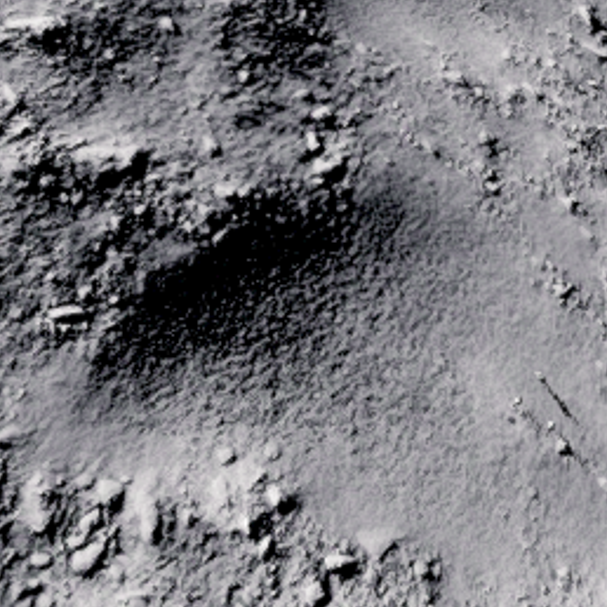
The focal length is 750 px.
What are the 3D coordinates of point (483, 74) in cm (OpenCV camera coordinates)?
(64, -81, 290)

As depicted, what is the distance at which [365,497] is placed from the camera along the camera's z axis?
62.7 inches

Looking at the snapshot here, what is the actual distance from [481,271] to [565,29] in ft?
5.86

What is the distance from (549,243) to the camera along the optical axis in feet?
8.22

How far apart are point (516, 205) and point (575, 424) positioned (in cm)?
78

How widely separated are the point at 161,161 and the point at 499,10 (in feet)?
6.54

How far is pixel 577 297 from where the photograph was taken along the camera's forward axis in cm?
242

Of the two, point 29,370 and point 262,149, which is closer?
point 29,370

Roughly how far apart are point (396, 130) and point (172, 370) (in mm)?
1223

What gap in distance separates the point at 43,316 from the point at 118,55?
0.84m

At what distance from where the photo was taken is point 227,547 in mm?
1380

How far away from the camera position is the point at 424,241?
218cm

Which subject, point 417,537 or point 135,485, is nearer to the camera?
point 135,485

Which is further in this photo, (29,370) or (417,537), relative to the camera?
(417,537)

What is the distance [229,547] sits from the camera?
1382mm

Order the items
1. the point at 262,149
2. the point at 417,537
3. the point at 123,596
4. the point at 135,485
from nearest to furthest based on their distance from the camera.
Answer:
1. the point at 123,596
2. the point at 135,485
3. the point at 417,537
4. the point at 262,149

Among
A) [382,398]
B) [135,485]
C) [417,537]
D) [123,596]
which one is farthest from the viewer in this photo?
[382,398]

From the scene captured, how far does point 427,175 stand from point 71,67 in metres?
1.07

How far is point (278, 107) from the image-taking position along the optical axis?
2186mm

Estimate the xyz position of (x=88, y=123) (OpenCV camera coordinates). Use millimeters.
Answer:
(-518, -418, 1814)

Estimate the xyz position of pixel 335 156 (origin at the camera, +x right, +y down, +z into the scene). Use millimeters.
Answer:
(81, -399, 2183)

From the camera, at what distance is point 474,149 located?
258 centimetres

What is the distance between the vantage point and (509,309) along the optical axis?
7.24 feet
